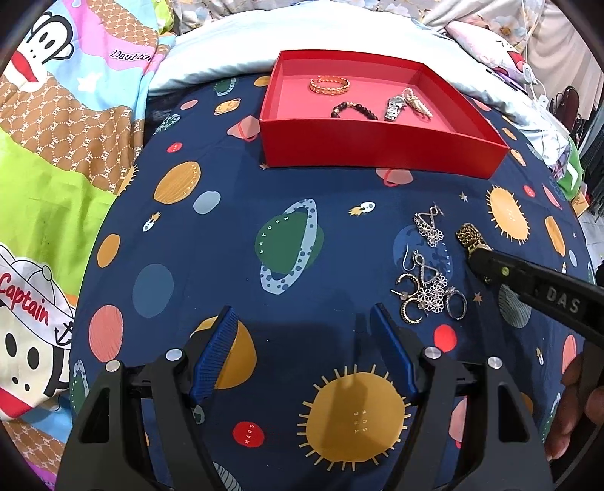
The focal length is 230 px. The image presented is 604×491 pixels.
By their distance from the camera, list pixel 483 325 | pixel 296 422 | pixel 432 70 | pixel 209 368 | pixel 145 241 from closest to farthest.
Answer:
1. pixel 209 368
2. pixel 296 422
3. pixel 483 325
4. pixel 145 241
5. pixel 432 70

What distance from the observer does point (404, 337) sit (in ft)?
0.273

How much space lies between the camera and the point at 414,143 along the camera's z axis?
16.3 cm

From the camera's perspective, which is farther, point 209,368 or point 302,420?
point 302,420

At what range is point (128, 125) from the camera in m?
0.238

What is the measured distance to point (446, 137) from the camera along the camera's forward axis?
0.497ft

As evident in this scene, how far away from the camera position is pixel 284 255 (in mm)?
157

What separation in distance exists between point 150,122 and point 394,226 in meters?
0.503

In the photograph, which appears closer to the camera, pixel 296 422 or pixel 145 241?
pixel 296 422

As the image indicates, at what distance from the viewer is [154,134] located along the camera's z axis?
0.820 ft

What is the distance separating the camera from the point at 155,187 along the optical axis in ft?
0.638

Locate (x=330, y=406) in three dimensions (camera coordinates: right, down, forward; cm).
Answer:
(1.7, 9.3, 11.1)

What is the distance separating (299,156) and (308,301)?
115 mm

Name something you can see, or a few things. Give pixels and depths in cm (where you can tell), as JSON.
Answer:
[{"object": "silver flower earring", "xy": [429, 225], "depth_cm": 16.6}, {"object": "dark beaded bracelet", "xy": [353, 110]}, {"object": "gold bangle", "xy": [329, 84]}, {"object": "silver watch", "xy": [395, 108], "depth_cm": 23.6}, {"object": "ring", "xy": [457, 304]}, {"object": "red box", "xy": [378, 147], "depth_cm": 17.1}]

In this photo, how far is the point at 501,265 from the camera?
0.114 meters

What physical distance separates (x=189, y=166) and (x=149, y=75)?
0.318 m

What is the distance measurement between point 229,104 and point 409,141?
240 mm

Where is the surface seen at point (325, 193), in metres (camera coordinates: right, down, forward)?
(0.019, -0.041, 0.180)
